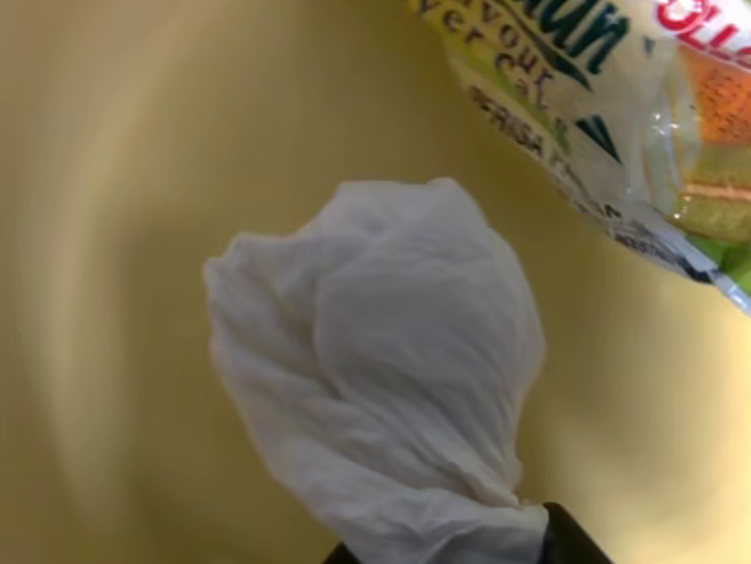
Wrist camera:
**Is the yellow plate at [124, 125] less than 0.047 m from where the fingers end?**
No

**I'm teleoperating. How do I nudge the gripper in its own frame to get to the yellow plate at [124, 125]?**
Left: 0.045 m / up: 0.061 m / forward: 0.014 m

